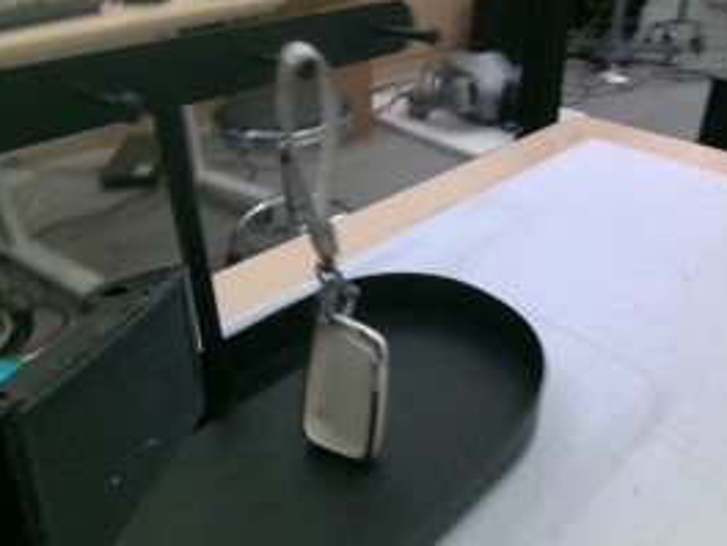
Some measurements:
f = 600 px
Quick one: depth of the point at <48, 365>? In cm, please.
Depth: 6.5 cm.
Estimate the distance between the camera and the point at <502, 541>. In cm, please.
25.6 cm, roughly.
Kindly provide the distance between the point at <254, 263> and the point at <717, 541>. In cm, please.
~37.0 cm
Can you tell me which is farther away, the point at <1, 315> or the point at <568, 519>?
The point at <1, 315> is further away.
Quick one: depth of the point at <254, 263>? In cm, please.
Its depth is about 49.9 cm.
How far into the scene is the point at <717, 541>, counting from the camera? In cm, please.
Approximately 24.7 cm.
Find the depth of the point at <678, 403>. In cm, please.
I'd say 31.4 cm.
